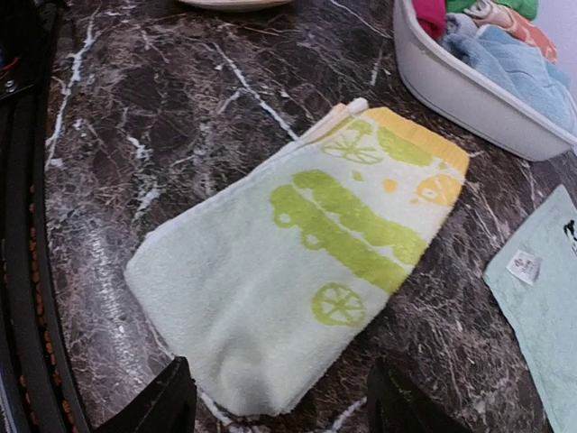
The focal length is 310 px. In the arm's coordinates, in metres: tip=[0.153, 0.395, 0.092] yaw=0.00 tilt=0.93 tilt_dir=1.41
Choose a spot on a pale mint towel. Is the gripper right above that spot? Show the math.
Pale mint towel: pixel (539, 311)
Going straight down, the gripper lands at: (256, 369)
Gap right in the picture ≈ 0.257 m
Gap up in the picture ≈ 0.018 m
Picture right, in the arm's axes = (cos(yaw), sin(yaw)) = (cos(0.00), sin(0.00)) = (1.000, 0.000)
Picture up, in the arm's axes = (-sin(yaw), cos(yaw)) = (0.000, 1.000)
Move = gap right × picture right + gap up × picture up = 0.257 × (1.000, 0.000) + 0.018 × (0.000, 1.000) = (0.257, 0.018) m
New position = tip + move = (0.153, 0.395) + (0.257, 0.018) = (0.410, 0.413) m
Length of the move = √(0.257² + 0.018²) = 0.258 m
Lined up (within 0.02 m)? 0.258 ≥ 0.02, so no
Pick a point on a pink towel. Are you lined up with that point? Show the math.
Pink towel: pixel (434, 27)
Going straight down, the gripper lands at: (256, 369)
Gap right in the picture ≈ 0.219 m
Gap up in the picture ≈ 0.378 m
Picture right, in the arm's axes = (cos(yaw), sin(yaw)) = (cos(0.00), sin(0.00)) = (1.000, 0.000)
Picture up, in the arm's axes = (-sin(yaw), cos(yaw)) = (0.000, 1.000)
Move = gap right × picture right + gap up × picture up = 0.219 × (1.000, 0.000) + 0.378 × (0.000, 1.000) = (0.219, 0.378) m
New position = tip + move = (0.153, 0.395) + (0.219, 0.378) = (0.372, 0.773) m
Length of the move = √(0.219² + 0.378²) = 0.437 m
Lined up (within 0.02 m)? 0.437 ≥ 0.02, so no
